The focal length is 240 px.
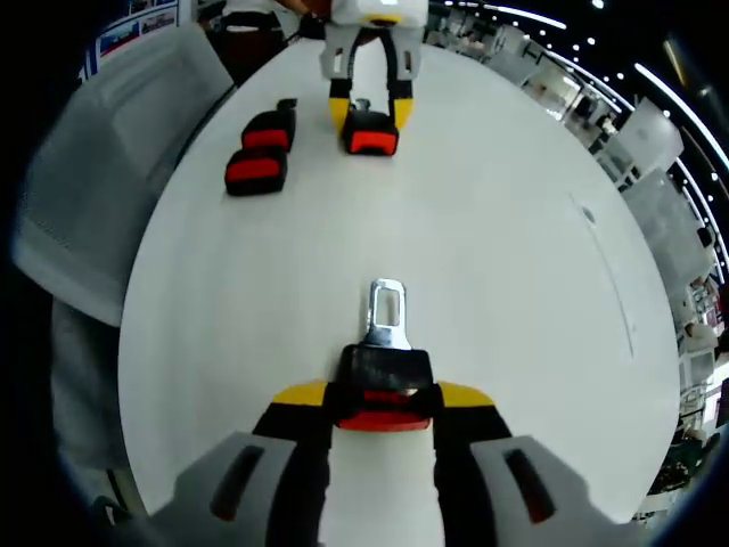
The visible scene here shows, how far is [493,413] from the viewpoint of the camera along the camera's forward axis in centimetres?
7.2

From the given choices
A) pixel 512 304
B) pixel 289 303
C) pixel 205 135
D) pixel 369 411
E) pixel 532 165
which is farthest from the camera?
pixel 532 165

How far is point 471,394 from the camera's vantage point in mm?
88

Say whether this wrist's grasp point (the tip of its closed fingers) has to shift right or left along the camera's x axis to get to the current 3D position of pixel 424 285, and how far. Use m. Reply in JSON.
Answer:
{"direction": "right", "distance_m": 0.034}

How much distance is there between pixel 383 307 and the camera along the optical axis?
0.16 m

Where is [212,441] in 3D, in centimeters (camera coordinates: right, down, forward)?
(-9.8, 10.0, 9.9)

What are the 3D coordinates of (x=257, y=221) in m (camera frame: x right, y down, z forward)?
(-0.088, -0.045, 0.169)

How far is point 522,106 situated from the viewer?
0.54 meters

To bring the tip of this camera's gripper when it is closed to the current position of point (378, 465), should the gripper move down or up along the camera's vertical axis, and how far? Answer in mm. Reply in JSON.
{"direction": "down", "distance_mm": 50}

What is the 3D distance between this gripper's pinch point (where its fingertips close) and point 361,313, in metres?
0.05

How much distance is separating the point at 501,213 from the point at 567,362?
168 millimetres

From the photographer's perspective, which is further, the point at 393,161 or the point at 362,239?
the point at 393,161

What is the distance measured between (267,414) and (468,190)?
25.3 centimetres

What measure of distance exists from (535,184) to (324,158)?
29.8 centimetres

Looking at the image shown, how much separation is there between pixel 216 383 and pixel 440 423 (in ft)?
0.42

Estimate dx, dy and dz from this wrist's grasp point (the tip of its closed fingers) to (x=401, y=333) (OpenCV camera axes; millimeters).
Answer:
(14, -29, 19)

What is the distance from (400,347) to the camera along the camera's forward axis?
14.0 centimetres

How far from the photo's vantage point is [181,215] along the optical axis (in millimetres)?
160

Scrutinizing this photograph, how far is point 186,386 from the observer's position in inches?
4.32

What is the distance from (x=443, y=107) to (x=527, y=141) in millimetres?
198

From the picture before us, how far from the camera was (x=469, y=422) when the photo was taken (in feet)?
0.23

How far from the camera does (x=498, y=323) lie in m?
0.17

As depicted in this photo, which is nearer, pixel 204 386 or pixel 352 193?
pixel 204 386

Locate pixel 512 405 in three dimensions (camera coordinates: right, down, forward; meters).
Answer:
(0.105, 0.094, 0.140)

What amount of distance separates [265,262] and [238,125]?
21.8 centimetres

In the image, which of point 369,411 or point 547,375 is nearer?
point 369,411

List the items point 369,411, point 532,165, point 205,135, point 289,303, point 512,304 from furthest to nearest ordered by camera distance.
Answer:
point 532,165, point 205,135, point 512,304, point 289,303, point 369,411
